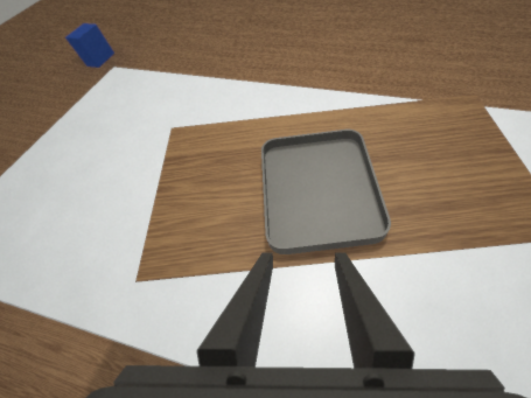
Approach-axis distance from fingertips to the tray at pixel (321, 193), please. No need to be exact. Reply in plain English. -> 29 cm along the approach axis.
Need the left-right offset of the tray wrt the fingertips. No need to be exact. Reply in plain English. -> 3 cm to the right, approximately.
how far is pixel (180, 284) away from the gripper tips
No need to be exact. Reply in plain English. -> 29 cm from the fingertips.
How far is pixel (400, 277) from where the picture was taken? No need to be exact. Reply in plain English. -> 35 cm from the camera.
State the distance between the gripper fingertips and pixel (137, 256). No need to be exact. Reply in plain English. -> 35 cm in a straight line.
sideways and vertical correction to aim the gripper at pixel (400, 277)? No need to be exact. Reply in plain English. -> You'd go 14 cm to the right and 12 cm down.
